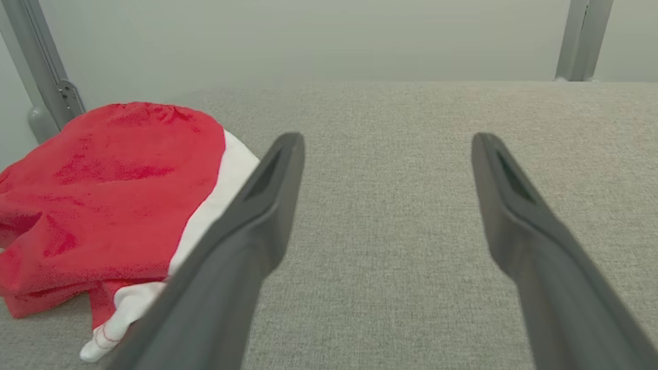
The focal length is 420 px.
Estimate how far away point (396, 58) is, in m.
0.78
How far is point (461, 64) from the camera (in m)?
0.78
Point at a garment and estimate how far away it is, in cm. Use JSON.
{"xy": [97, 213], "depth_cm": 25.7}
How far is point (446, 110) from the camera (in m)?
0.42
